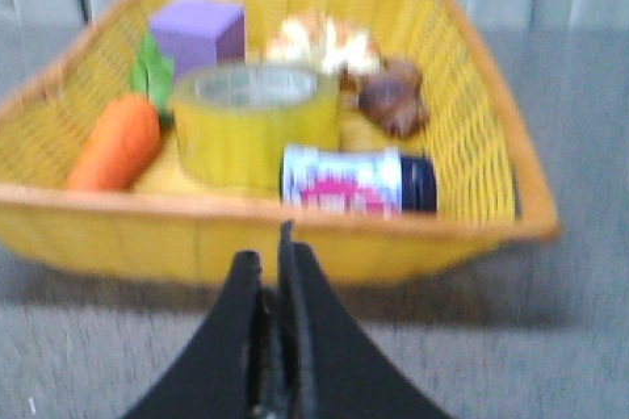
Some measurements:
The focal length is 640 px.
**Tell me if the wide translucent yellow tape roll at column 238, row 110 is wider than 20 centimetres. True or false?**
false

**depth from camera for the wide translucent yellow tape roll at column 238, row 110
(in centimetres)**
38.8 centimetres

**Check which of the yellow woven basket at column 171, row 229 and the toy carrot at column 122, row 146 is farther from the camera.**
the toy carrot

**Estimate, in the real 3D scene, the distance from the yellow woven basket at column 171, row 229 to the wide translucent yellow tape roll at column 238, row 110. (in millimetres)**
119 millimetres

